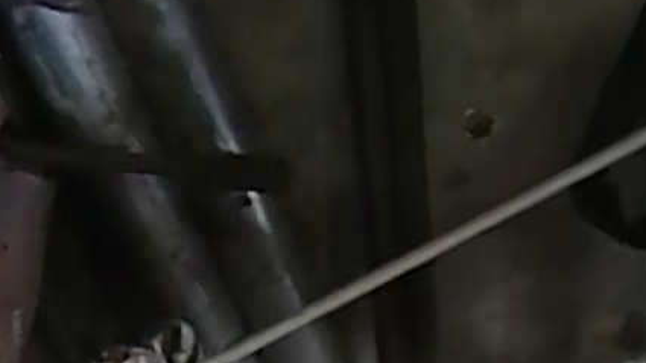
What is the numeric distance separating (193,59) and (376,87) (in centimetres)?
18.0

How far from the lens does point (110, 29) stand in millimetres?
786

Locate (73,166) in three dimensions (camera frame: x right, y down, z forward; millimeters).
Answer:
(-225, -14, 856)

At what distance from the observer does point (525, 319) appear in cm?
107.0

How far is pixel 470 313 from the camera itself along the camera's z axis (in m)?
1.061

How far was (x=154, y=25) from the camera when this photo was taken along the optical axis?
31.42 inches

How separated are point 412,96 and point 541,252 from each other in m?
0.241

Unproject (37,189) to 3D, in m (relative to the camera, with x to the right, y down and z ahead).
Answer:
(-0.197, 0.005, 0.653)

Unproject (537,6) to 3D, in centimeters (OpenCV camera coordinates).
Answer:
(19.2, -15.6, 84.5)

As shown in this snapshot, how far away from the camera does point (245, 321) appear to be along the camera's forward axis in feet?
3.302

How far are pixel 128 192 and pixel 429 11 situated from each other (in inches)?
12.65

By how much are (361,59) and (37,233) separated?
0.373 metres

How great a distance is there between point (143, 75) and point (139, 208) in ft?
0.454

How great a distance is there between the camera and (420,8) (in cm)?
85.7

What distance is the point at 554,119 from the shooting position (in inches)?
34.82

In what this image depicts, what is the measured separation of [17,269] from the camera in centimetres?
63.9

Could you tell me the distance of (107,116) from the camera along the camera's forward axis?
2.835 feet
